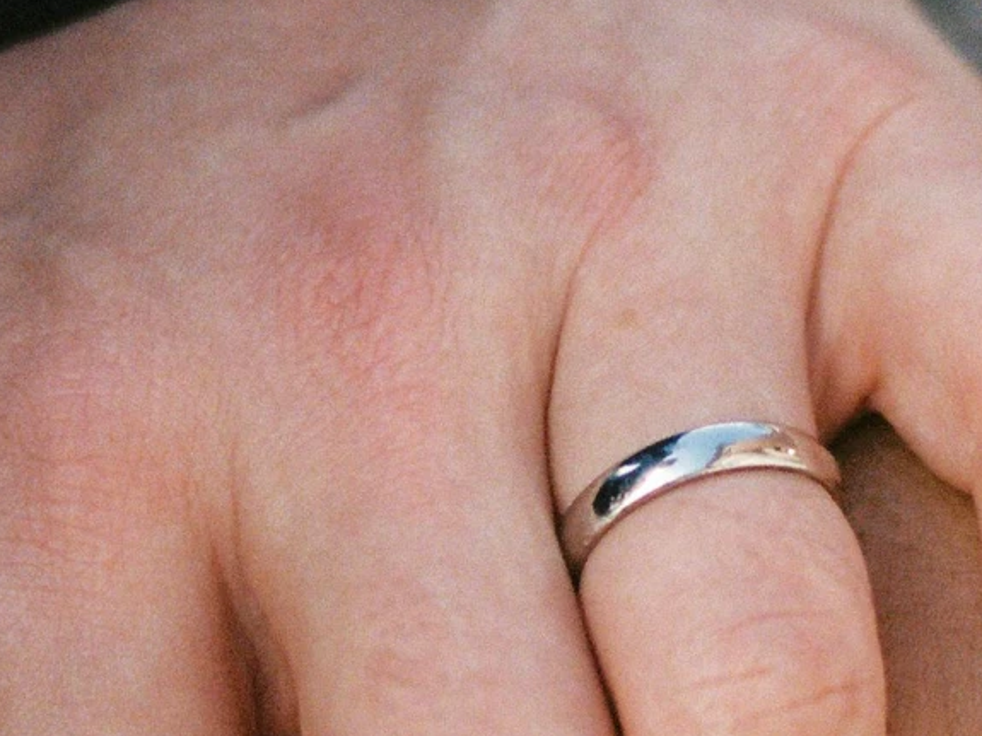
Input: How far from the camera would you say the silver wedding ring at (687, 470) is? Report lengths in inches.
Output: about 12.7in
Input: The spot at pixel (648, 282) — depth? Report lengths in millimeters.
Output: about 331mm
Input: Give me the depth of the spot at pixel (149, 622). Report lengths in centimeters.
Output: about 32.2cm
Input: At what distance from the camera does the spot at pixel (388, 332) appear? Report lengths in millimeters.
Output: about 328mm
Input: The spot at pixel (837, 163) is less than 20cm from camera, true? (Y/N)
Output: N
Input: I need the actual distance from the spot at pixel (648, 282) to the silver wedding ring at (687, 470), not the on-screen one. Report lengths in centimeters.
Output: about 1.7cm
